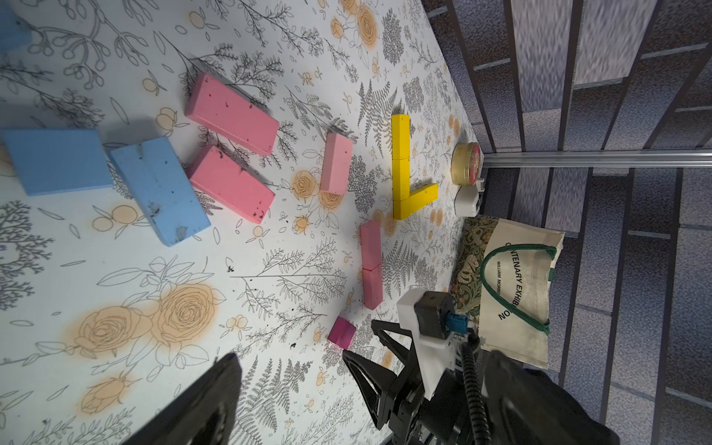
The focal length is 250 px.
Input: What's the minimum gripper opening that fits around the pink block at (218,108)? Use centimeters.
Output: Just about 3.0 cm.
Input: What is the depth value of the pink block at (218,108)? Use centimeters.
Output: 17.3 cm or so.
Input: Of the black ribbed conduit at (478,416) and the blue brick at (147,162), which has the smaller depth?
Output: That's the black ribbed conduit.
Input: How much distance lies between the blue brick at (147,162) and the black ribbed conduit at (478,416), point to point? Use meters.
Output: It comes to 0.225 m.
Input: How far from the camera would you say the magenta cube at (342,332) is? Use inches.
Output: Looks like 12.6 in.
